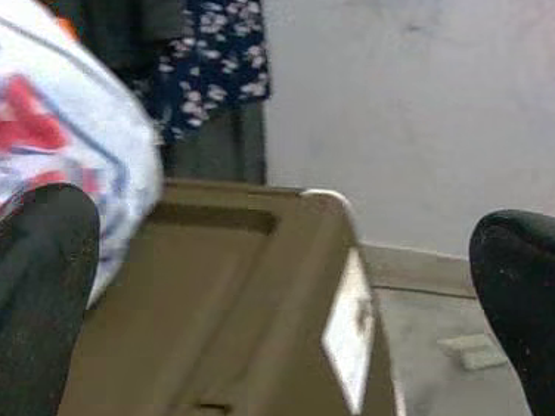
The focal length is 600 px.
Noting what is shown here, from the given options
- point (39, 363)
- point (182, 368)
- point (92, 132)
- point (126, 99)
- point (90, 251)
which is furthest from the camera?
point (126, 99)

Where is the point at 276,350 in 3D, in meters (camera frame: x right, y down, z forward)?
(-0.001, 0.063, 0.265)

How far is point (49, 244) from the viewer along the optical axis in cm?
7.8

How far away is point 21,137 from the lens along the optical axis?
0.24 m

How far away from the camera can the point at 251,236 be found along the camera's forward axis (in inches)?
14.56

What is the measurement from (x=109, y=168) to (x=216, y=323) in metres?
0.10

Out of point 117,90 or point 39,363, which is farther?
point 117,90

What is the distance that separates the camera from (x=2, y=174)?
0.23m

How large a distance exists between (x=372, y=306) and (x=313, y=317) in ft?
0.36

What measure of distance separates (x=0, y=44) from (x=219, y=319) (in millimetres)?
168

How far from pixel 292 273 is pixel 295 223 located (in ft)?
0.17

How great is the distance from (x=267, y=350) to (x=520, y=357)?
0.599 feet

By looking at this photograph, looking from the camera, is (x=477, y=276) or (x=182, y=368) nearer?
(x=477, y=276)

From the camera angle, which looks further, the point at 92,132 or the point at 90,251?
the point at 92,132

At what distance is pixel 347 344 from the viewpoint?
0.34 meters

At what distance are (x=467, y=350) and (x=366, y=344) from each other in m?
0.95

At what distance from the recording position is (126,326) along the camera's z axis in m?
0.30

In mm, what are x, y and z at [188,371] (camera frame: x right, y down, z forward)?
(-40, 73, 266)

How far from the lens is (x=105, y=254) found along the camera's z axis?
0.939 feet

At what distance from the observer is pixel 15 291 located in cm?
6.7

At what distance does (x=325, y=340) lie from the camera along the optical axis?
12.09 inches

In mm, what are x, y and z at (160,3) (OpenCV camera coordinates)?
(-154, -267, 770)

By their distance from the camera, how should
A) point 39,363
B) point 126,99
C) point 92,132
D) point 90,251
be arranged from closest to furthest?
point 39,363 → point 90,251 → point 92,132 → point 126,99
